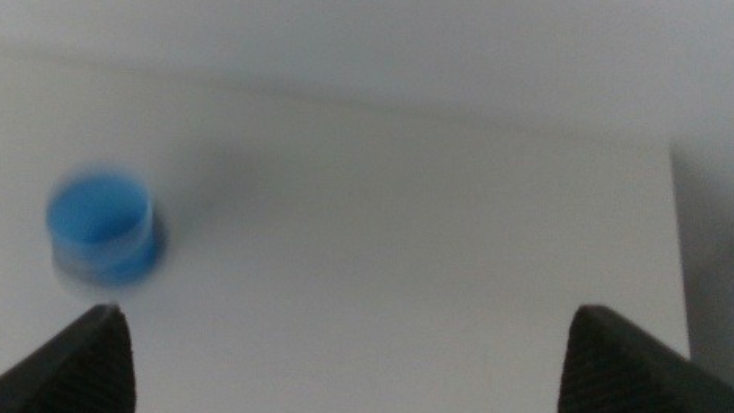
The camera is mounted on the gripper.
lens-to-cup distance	51.1 centimetres
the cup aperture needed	7.5 centimetres
